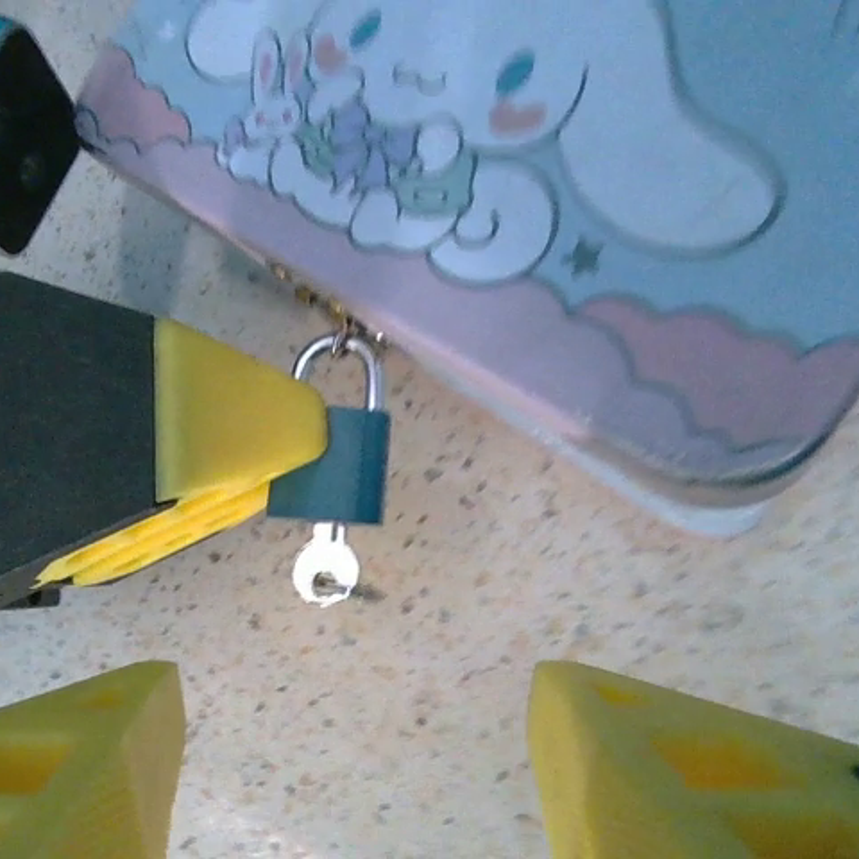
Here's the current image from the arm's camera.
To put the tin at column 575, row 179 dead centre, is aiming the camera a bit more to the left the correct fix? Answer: no
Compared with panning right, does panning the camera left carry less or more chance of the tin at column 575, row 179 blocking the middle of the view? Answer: less
